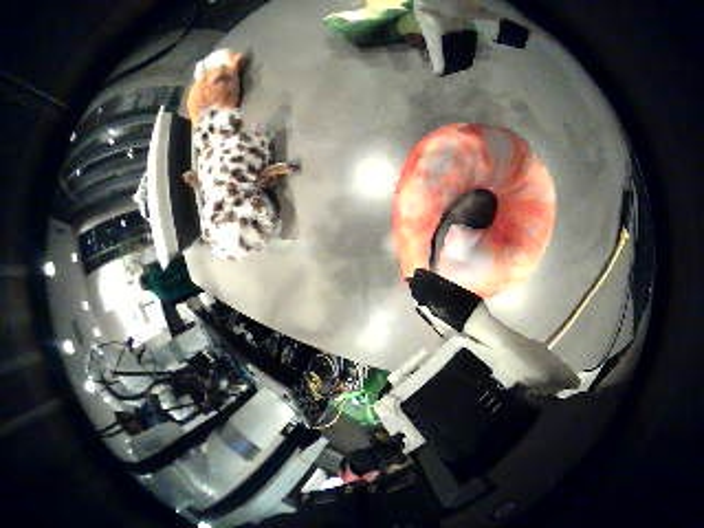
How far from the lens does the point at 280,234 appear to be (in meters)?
0.208

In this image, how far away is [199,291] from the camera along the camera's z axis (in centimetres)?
116.2

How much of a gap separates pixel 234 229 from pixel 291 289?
0.395ft

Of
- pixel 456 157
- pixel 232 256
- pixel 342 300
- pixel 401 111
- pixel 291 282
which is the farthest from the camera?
pixel 291 282

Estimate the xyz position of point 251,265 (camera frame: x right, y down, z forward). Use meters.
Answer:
(-0.167, 0.010, 0.263)

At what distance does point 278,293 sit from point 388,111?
0.900 feet

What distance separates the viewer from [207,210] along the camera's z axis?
138 mm

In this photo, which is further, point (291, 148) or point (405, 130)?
point (291, 148)

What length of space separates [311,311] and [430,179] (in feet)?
0.698

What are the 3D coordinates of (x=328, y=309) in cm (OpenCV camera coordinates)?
(-2.5, 6.5, 21.1)

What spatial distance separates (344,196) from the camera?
0.155m

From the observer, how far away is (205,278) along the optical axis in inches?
17.01

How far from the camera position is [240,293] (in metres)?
0.321

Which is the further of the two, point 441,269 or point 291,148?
point 291,148

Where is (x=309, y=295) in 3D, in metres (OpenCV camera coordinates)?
(-0.053, 0.049, 0.220)

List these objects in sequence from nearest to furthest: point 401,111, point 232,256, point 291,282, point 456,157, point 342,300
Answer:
point 456,157 → point 401,111 → point 232,256 → point 342,300 → point 291,282

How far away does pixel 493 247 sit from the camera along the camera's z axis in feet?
0.273

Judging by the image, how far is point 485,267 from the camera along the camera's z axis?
0.086 meters

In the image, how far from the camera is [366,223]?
0.154 meters

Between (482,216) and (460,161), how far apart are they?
1.73 inches

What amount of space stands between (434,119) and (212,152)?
0.212m

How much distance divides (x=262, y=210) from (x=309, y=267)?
0.087 meters

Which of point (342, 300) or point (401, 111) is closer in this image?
point (401, 111)
